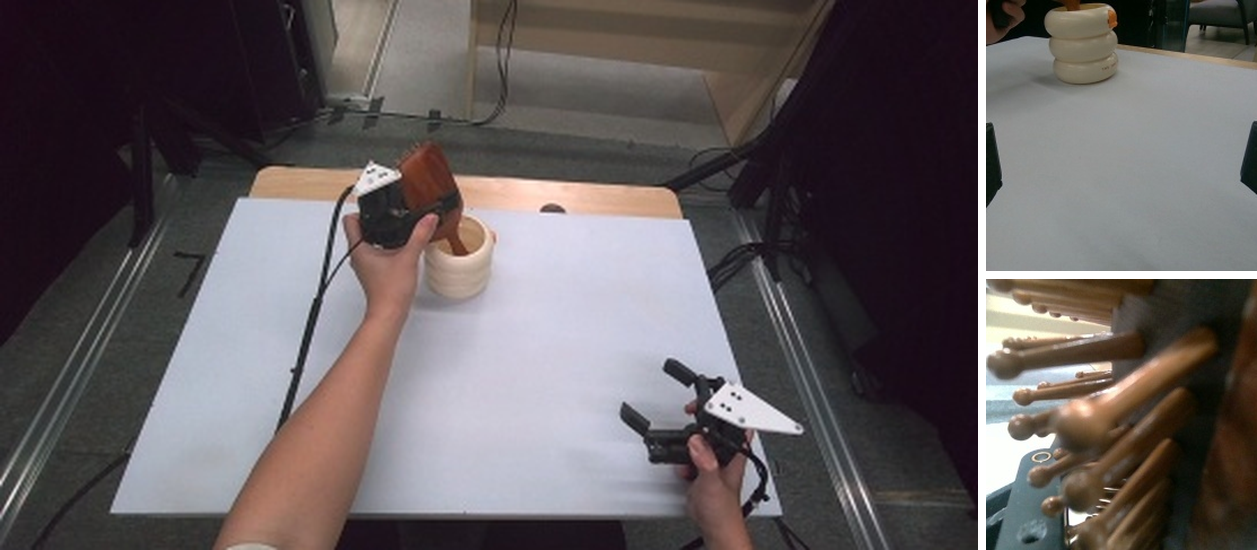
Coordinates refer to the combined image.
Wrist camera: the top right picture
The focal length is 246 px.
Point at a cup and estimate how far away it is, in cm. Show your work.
Position in the image: (1083, 44)
Opposite edges: (1049, 42), (1117, 42)
Apparent size = 1117 - 1049 = 68 px
Physical size: about 9.7 cm
Distance = focal length * physical size / apparent size = 246 * 9.7 / 68 = 35.1 cm
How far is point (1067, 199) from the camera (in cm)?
18.4
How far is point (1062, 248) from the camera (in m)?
0.15
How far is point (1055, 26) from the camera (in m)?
0.33
